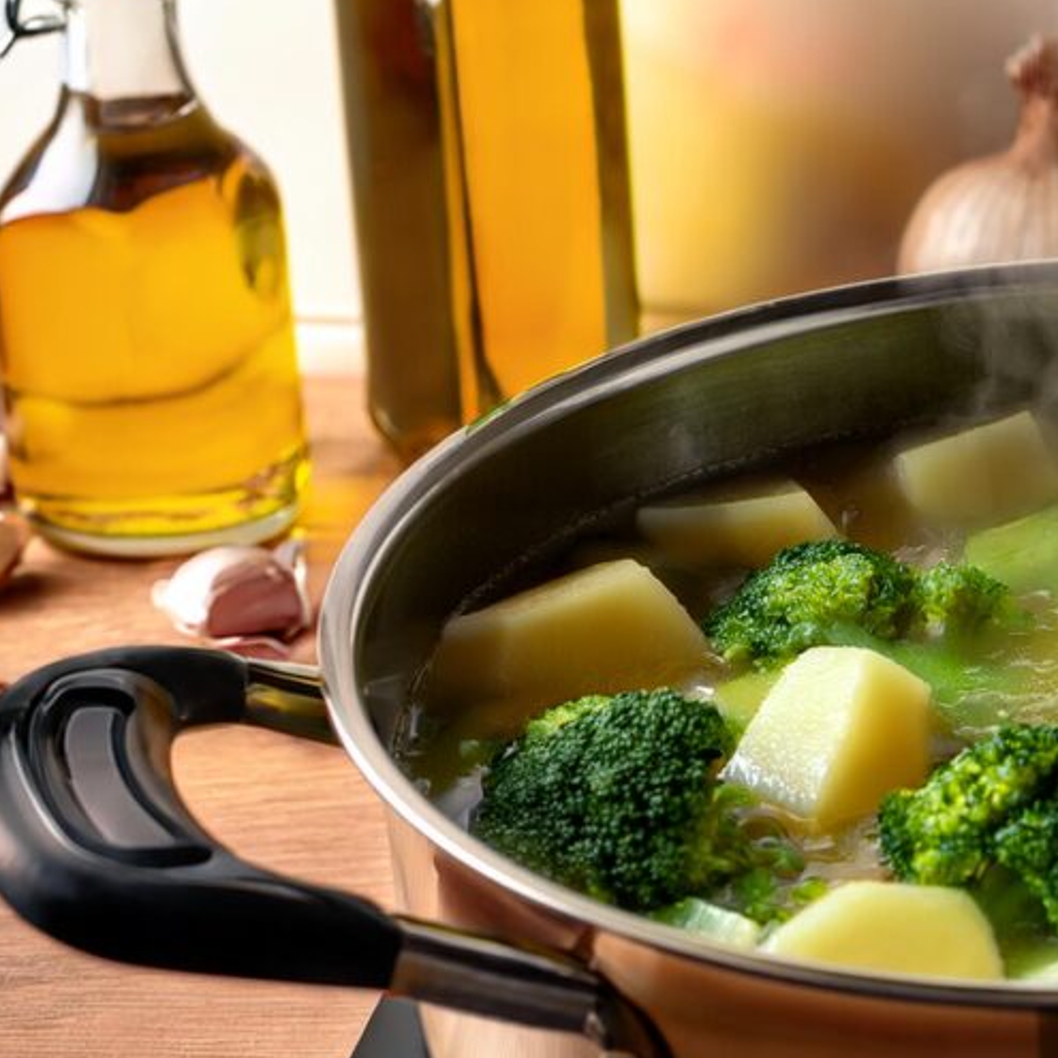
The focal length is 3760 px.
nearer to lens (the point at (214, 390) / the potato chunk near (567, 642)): potato chunk near (567, 642)
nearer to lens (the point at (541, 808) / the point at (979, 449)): point at (541, 808)
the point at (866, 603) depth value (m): 0.683
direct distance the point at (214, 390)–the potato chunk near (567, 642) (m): 0.165
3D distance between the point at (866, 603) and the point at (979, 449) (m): 0.066
